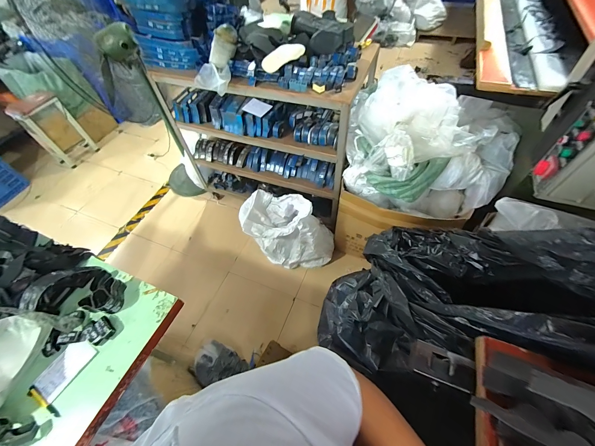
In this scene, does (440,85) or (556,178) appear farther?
(440,85)

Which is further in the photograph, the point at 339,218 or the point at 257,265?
the point at 257,265

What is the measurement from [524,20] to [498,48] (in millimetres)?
394

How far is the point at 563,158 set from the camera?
2.540 feet

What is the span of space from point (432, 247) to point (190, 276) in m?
1.464

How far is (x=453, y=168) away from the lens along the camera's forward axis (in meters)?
1.150

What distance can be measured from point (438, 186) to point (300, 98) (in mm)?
767

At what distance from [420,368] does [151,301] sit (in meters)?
0.826

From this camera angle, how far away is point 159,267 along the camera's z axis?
173.6 centimetres

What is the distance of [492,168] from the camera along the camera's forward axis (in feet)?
3.935

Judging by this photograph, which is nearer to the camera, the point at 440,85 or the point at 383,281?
the point at 383,281

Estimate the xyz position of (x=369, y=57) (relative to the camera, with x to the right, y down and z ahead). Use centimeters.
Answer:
(35.5, -82.2, 127.0)

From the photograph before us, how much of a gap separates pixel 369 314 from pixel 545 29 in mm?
1545

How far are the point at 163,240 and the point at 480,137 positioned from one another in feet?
6.501

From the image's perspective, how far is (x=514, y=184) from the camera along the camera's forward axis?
116.6 centimetres

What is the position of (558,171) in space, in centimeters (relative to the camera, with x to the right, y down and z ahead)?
(80.5, -16.0, 78.8)

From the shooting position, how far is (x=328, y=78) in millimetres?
1092

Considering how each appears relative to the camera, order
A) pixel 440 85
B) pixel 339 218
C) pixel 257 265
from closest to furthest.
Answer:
pixel 440 85, pixel 339 218, pixel 257 265

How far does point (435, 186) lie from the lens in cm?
123.4

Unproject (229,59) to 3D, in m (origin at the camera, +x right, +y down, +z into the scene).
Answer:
(-0.320, -0.774, 1.207)

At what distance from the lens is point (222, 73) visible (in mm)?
1165

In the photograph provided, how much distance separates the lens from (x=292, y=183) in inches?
65.55

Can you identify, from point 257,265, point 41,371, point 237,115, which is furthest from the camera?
point 257,265
